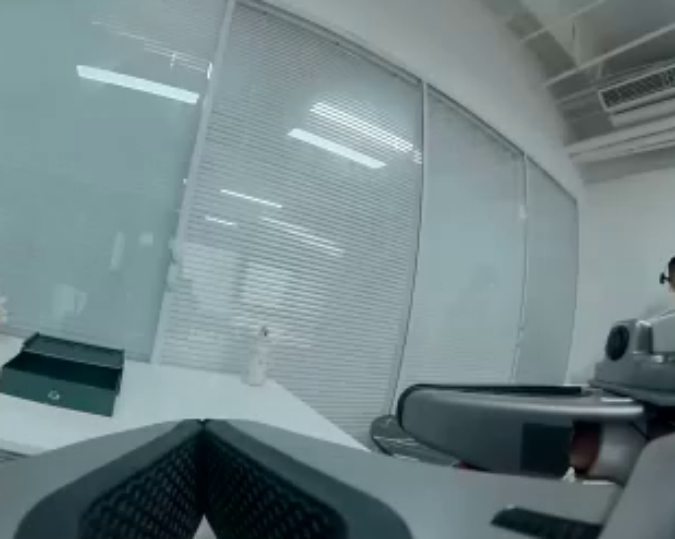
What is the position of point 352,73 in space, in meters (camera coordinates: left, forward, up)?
(-0.127, 1.559, 0.972)

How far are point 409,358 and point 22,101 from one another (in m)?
1.98

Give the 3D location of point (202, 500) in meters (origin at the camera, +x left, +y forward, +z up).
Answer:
(0.040, 0.093, -0.080)

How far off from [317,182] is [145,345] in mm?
948

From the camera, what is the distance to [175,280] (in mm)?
1030

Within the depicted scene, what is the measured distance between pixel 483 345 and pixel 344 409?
3.398ft

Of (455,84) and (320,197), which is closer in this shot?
(320,197)

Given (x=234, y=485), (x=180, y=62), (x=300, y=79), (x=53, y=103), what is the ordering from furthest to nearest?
1. (x=300, y=79)
2. (x=180, y=62)
3. (x=53, y=103)
4. (x=234, y=485)

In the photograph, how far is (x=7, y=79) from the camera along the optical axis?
663 millimetres

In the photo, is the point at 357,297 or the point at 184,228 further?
the point at 357,297

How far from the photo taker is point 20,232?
2.369ft

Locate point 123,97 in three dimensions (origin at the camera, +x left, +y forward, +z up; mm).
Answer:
(724, 921, 641)

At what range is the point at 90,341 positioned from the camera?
858 millimetres

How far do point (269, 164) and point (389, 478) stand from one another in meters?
1.30

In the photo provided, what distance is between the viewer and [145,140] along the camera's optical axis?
0.97 m

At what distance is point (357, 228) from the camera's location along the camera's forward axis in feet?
4.90

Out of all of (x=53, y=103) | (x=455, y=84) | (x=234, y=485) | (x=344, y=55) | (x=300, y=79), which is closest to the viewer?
(x=234, y=485)

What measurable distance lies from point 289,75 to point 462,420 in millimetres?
1538

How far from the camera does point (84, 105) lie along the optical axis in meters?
0.84

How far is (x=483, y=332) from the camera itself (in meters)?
2.03

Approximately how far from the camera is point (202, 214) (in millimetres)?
1097

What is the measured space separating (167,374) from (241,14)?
1.55 metres

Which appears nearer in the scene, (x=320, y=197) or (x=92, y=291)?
(x=92, y=291)
